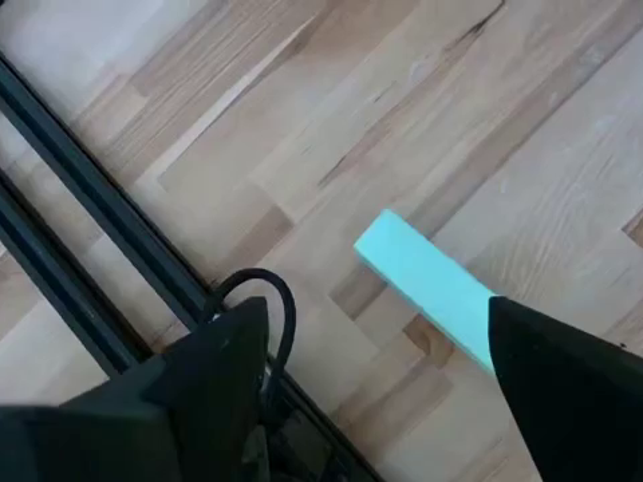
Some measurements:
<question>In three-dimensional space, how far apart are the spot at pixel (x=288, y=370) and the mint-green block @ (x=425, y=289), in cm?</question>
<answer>That's roughly 10.2 cm.</answer>
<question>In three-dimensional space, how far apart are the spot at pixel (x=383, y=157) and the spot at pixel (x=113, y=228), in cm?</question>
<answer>That's roughly 16.8 cm.</answer>
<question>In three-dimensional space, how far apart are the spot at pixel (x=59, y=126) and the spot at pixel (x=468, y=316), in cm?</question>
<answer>That's roughly 27.3 cm.</answer>
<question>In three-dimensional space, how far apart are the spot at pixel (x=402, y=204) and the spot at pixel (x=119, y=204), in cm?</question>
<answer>That's roughly 17.0 cm.</answer>
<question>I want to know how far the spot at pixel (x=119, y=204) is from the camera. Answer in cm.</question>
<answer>Estimated at 26.8 cm.</answer>
